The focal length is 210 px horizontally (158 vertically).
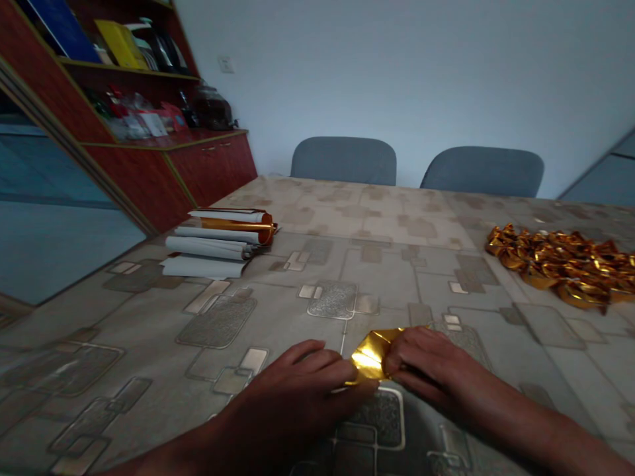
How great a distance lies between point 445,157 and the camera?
652 millimetres

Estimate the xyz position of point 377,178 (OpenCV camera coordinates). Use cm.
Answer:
(23.4, -30.6, 77.9)

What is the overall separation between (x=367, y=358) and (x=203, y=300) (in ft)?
0.792

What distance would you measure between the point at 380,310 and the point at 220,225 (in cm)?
36.8

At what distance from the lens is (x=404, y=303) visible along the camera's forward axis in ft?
0.971

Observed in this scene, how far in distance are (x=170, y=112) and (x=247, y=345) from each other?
5.935 ft

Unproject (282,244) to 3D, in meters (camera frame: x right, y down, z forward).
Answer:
(-0.066, 0.018, 0.428)

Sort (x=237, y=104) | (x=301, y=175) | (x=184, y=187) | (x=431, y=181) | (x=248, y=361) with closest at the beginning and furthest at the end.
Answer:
(x=248, y=361) → (x=431, y=181) → (x=301, y=175) → (x=184, y=187) → (x=237, y=104)

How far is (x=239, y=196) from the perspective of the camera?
640 mm

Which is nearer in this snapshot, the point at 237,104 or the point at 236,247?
the point at 236,247

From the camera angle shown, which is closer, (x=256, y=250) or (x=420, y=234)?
(x=256, y=250)

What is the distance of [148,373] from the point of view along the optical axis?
0.816ft

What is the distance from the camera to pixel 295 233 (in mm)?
467

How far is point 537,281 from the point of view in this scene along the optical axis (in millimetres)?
297

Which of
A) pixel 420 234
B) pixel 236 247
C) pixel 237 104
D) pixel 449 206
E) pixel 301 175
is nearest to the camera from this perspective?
pixel 236 247

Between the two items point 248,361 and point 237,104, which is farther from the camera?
point 237,104

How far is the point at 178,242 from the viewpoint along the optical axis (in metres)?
0.364

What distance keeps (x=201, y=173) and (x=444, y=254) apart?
1361 mm

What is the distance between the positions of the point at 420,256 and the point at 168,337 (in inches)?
15.97

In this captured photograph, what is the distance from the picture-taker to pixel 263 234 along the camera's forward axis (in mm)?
452

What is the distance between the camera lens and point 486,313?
273 millimetres

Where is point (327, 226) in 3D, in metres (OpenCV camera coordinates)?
(0.025, -0.035, 0.487)

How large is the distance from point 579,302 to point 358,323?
0.349 meters
